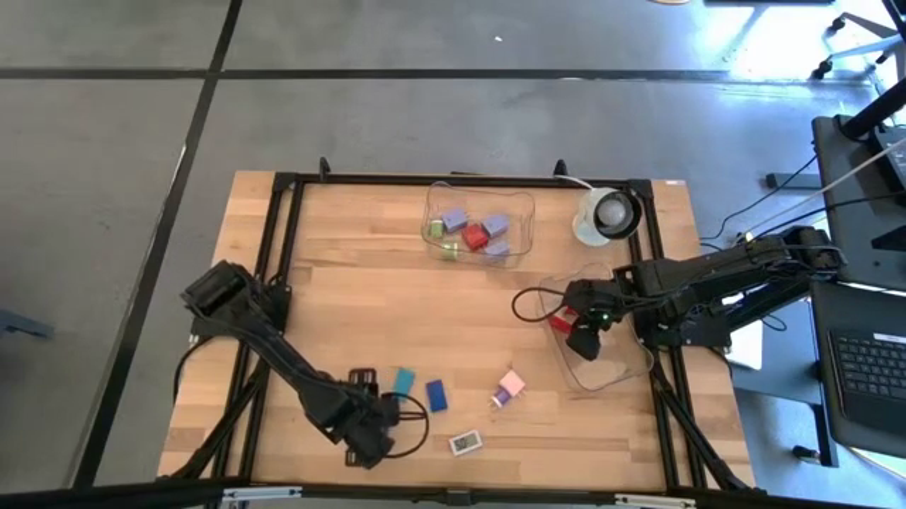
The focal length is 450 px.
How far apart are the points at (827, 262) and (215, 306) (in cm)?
93.7
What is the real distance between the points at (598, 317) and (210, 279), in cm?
68.0
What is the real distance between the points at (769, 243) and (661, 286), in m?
0.169
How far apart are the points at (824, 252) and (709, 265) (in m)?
0.169
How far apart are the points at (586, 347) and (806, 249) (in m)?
0.388
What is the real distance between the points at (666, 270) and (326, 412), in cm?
60.1
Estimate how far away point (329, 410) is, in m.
0.705
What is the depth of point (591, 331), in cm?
88.9
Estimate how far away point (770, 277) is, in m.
0.771
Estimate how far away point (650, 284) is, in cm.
76.1
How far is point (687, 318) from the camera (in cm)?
91.5
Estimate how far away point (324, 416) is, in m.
0.702
